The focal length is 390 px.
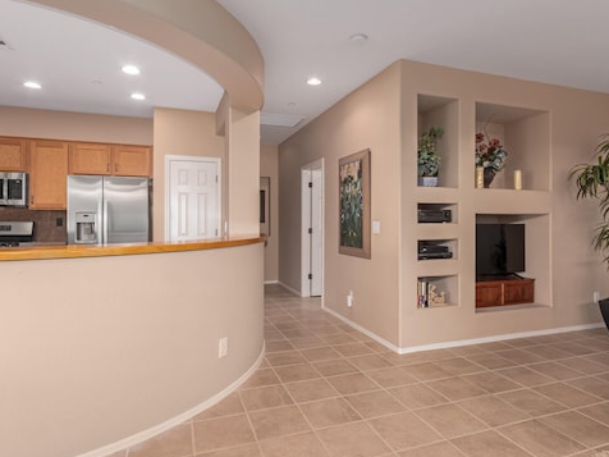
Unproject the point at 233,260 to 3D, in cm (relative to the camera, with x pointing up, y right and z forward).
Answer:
(-23, -51, 280)

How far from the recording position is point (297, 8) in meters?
2.66

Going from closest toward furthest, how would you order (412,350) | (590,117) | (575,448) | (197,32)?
(575,448) < (197,32) < (412,350) < (590,117)

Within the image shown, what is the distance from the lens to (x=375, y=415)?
245 centimetres

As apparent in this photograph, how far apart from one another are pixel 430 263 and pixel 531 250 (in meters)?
1.53

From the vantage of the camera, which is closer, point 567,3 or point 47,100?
point 567,3

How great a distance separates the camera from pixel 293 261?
6.49m

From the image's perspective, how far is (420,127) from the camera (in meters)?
4.39

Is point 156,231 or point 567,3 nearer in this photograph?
point 567,3

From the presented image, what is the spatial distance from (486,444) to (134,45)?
371 centimetres

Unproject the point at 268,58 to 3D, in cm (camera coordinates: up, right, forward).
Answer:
(152, -32, 347)

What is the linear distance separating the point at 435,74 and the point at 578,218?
2.35 meters

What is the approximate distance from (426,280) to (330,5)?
2689 millimetres

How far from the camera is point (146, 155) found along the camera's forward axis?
17.4ft

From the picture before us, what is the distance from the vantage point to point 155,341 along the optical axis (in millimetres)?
2233

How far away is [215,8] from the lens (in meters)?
2.57

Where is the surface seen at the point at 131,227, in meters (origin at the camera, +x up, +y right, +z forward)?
(0.02, -2.20, 5.00)

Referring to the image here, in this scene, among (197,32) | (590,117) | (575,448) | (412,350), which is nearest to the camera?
(575,448)

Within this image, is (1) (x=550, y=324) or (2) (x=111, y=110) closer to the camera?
(1) (x=550, y=324)

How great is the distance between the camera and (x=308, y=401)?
2.65 m

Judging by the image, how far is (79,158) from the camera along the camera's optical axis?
5055mm

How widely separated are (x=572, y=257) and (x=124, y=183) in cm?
540

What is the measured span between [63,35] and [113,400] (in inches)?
106
